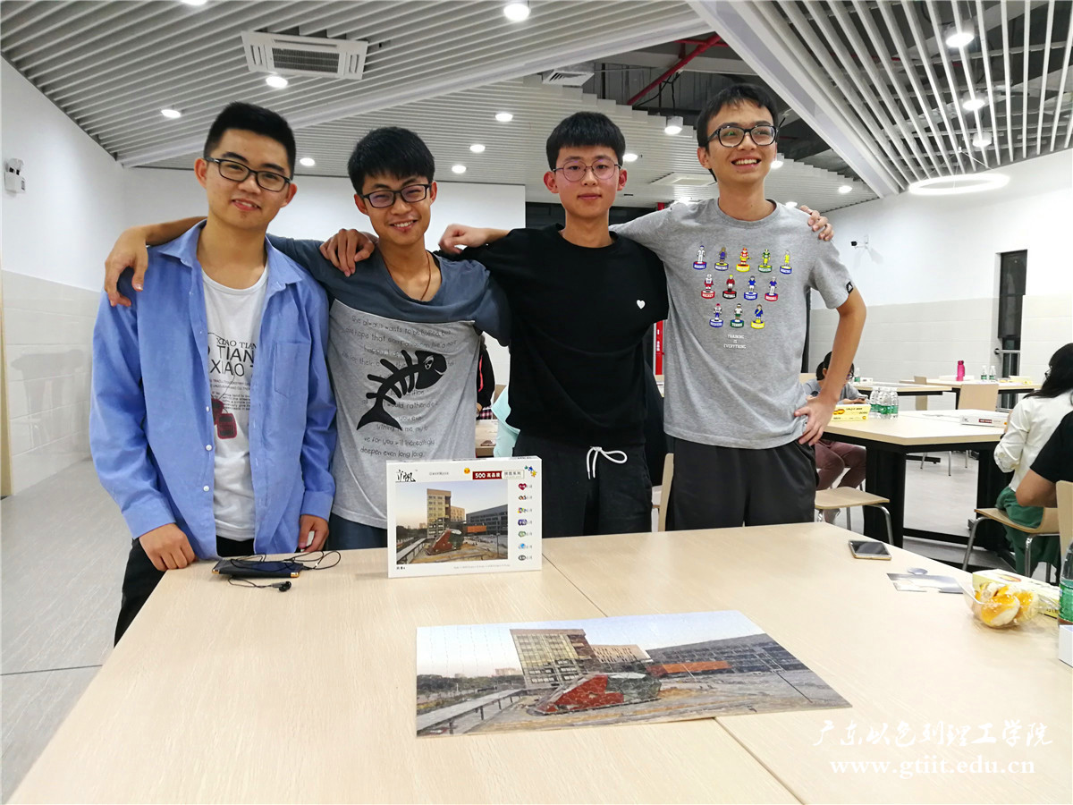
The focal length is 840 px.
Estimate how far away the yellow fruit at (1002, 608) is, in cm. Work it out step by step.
Edge pixels: (980, 608), (1019, 608)
Physical size ~ 6.2 cm
Size in pixels = 1019 - 980 = 39 px
Depth = focal length * physical size / size in pixels = 840 * 6.2 / 39 = 133.5 cm
